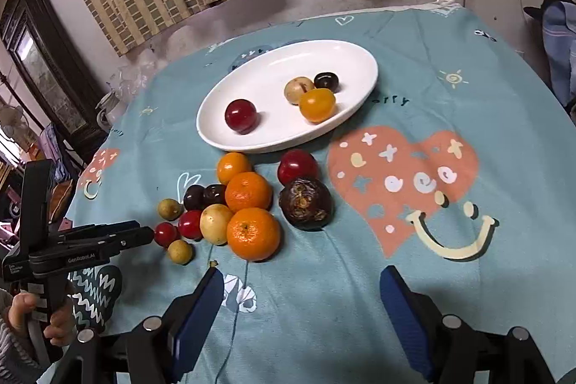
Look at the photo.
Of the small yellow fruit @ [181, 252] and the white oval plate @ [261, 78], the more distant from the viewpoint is the white oval plate.
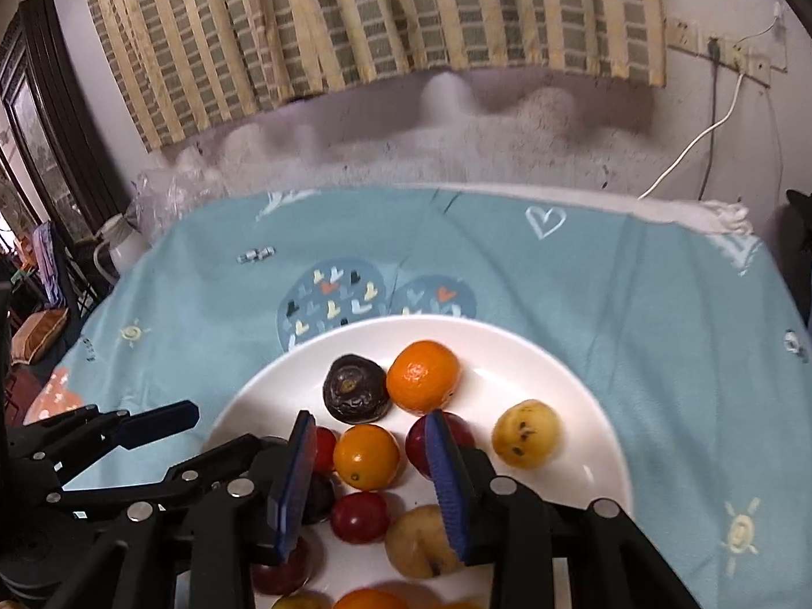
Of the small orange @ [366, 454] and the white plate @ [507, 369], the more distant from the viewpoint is the white plate.
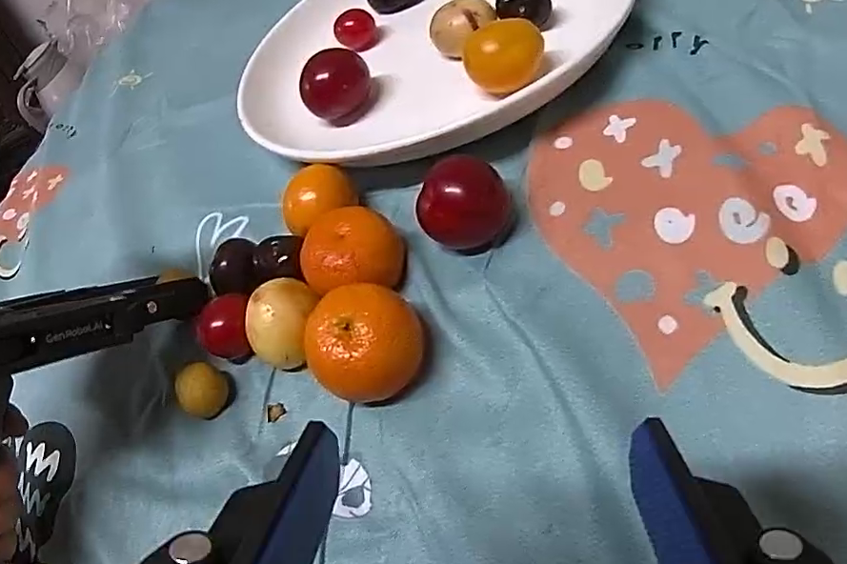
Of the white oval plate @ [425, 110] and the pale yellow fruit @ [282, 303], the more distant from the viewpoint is the white oval plate.
